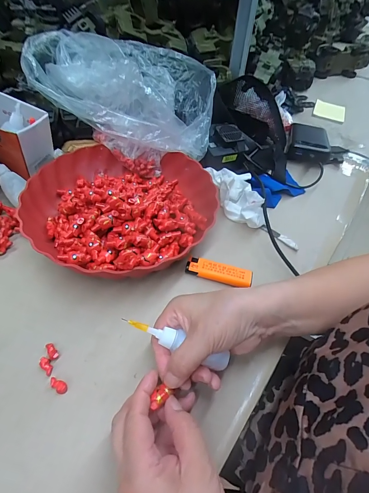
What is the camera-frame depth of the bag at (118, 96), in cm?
45.6
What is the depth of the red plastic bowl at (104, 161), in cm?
38.3
